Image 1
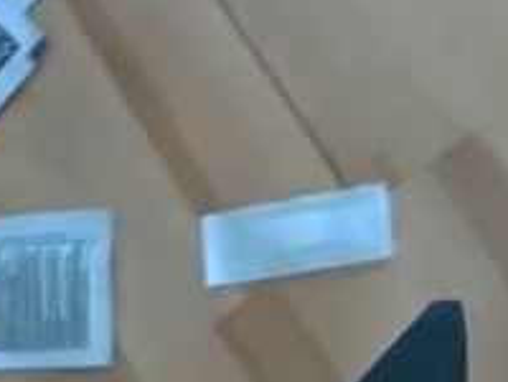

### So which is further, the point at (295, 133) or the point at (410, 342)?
The point at (295, 133)

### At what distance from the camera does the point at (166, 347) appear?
Around 26.9 centimetres

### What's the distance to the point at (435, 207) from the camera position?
Around 23.8 centimetres

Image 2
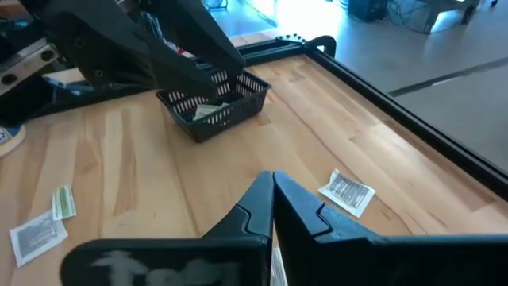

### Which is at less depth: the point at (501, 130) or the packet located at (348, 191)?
The packet located at (348, 191)

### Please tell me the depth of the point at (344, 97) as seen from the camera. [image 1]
Around 25.4 centimetres

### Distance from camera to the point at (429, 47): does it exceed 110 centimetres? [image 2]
Yes

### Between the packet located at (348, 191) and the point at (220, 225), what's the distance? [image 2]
Around 28.9 centimetres

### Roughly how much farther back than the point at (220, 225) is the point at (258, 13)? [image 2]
Around 345.1 centimetres

